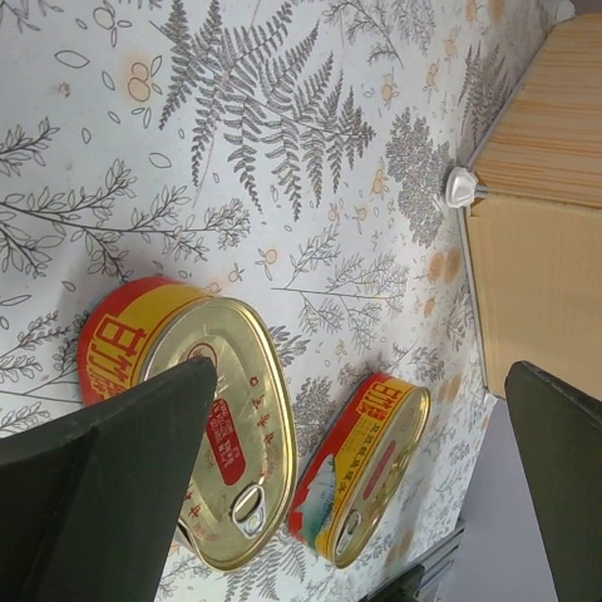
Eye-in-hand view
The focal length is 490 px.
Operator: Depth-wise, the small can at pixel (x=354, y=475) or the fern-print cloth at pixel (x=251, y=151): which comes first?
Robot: the fern-print cloth
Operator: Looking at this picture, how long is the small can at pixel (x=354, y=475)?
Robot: 13.4 centimeters
